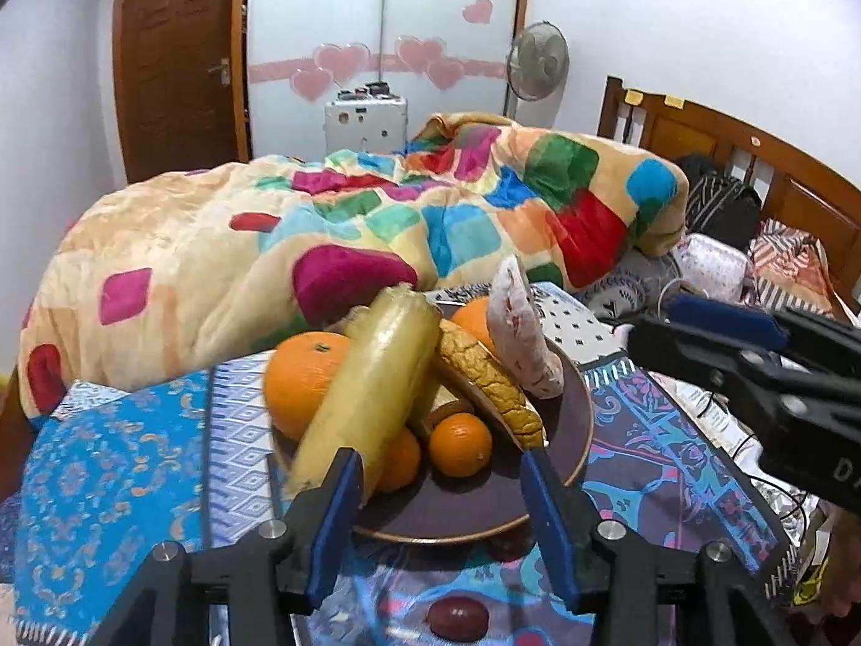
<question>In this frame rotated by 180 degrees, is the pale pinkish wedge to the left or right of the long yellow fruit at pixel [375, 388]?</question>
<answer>Left</answer>
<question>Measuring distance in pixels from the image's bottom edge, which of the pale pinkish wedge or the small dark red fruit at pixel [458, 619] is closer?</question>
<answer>The small dark red fruit</answer>
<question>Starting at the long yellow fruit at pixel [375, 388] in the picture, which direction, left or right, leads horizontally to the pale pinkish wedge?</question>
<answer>Right</answer>
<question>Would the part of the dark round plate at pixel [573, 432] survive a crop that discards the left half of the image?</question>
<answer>Yes</answer>
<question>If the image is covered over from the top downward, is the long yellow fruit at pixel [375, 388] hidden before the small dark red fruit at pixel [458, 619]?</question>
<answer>Yes</answer>
